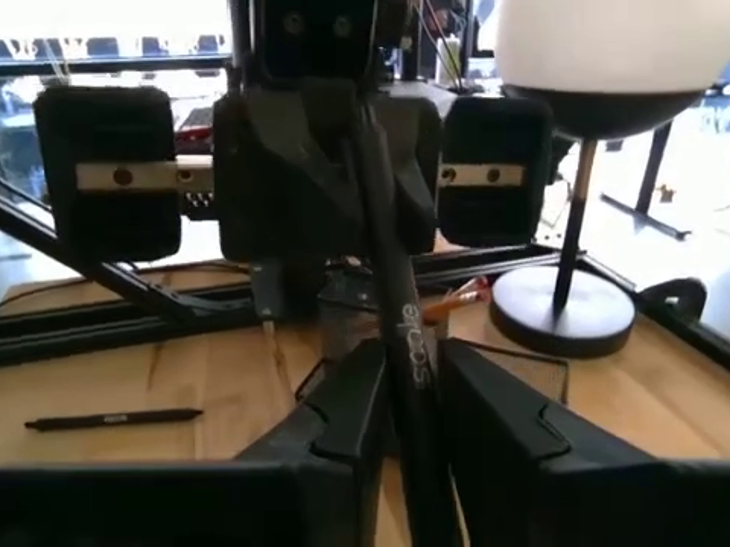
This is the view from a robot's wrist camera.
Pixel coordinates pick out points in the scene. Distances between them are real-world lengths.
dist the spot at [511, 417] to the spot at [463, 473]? About 2.4cm
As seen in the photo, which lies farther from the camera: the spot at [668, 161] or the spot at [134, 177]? The spot at [668, 161]
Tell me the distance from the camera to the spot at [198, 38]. About 304.8cm
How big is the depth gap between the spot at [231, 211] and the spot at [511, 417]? About 9.9cm
